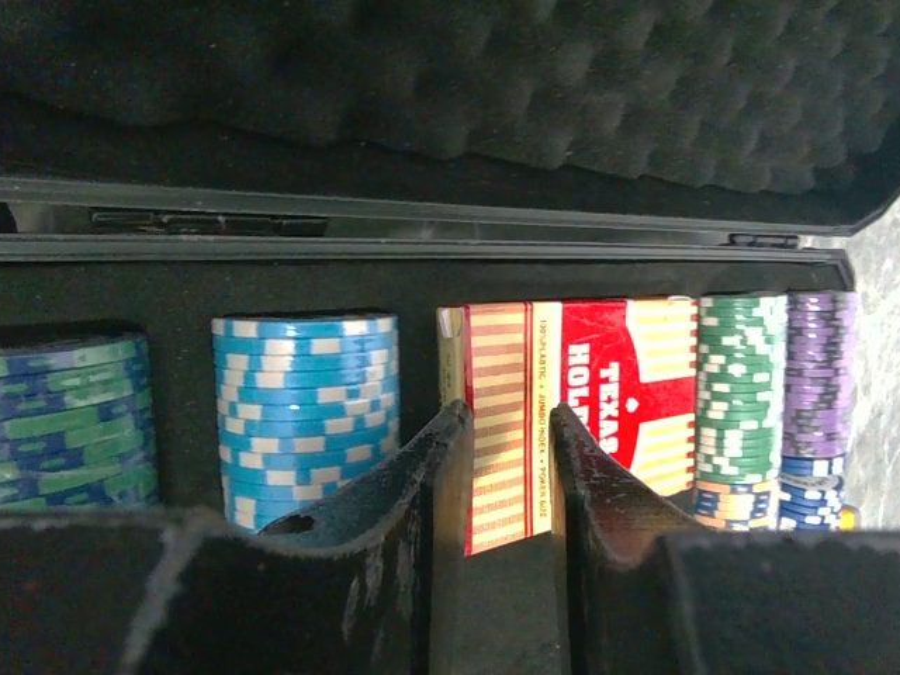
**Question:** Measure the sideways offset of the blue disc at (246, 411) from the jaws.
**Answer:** Left 5.2 centimetres

